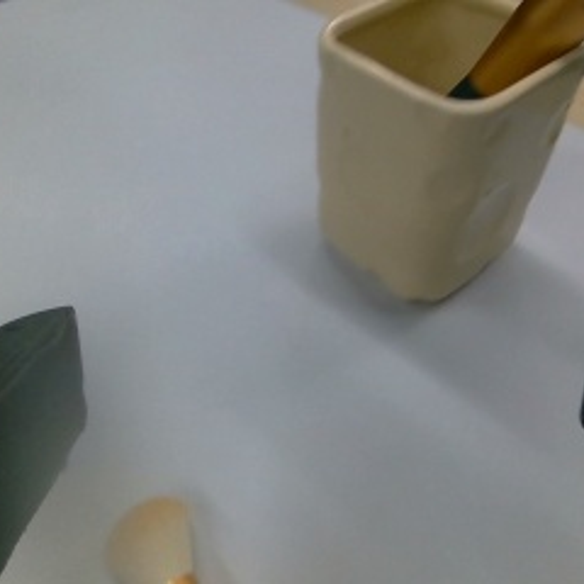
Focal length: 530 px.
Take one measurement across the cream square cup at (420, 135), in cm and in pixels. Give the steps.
Real span: about 9.9 cm
Edge pixels: (318, 93), (536, 184)
Span in the image = sqrt((536 - 318)^2 + (184 - 93)^2) = 236 px
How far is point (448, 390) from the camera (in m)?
0.224
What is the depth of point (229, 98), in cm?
37.4
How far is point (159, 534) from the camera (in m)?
0.171
